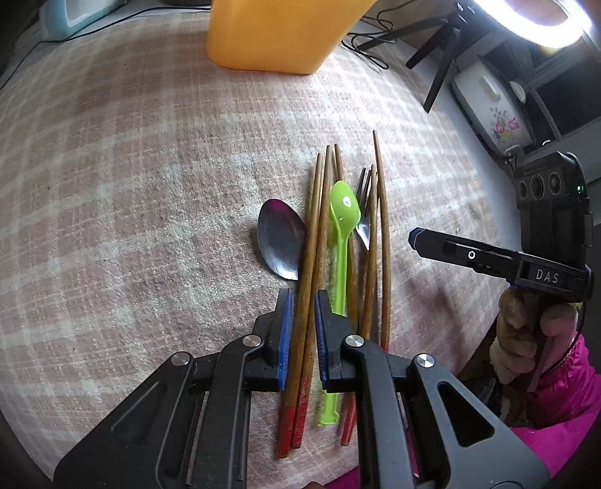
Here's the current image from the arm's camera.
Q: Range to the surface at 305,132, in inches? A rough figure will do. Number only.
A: 7
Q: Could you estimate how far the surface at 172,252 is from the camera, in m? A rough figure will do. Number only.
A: 0.12
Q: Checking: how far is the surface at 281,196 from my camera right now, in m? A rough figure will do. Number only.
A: 0.15
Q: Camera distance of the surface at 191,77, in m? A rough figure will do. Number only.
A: 0.14
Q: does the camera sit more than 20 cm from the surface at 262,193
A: No.
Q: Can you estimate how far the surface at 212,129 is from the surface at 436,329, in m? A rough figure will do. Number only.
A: 0.26
